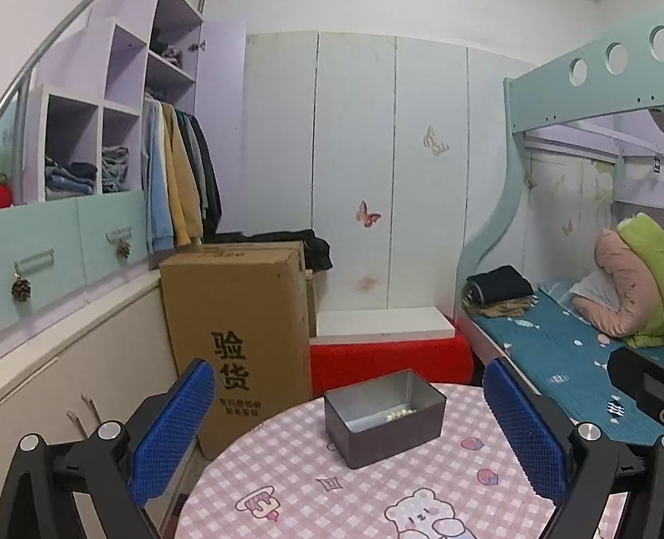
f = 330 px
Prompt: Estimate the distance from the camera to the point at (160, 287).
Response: 3.3 feet

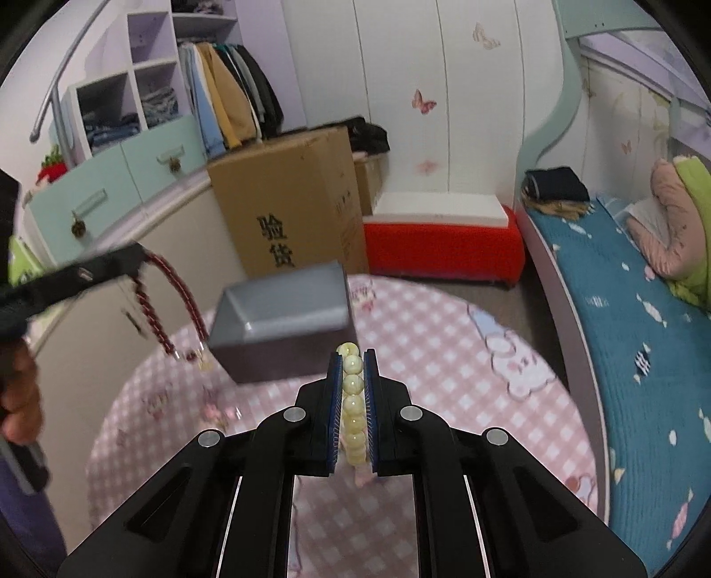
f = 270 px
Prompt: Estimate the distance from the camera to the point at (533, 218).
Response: 3.3 feet

